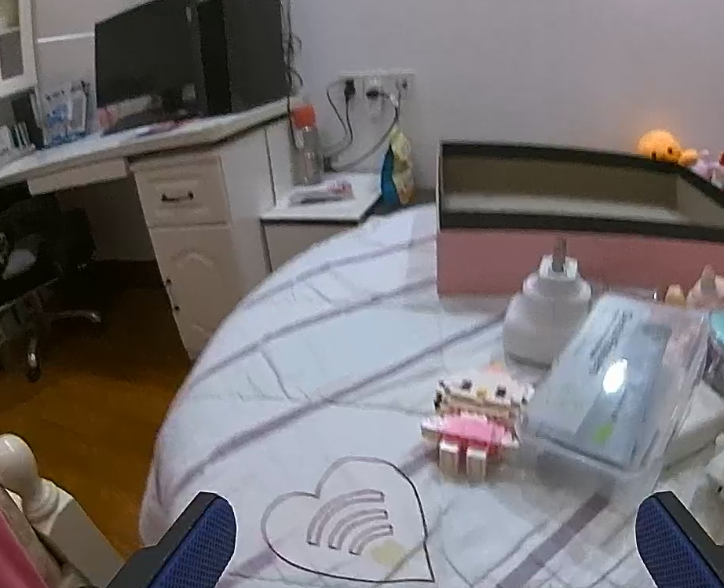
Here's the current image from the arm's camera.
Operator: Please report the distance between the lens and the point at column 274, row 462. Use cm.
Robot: Approximately 20.1 centimeters
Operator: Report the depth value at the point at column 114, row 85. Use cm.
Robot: Approximately 151.0 centimeters
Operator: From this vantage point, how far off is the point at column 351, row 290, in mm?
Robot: Approximately 334 millimeters
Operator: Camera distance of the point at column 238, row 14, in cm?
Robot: Approximately 116.3 centimeters
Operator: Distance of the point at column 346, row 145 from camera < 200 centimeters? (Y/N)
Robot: Y
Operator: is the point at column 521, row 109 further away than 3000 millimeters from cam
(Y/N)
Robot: N
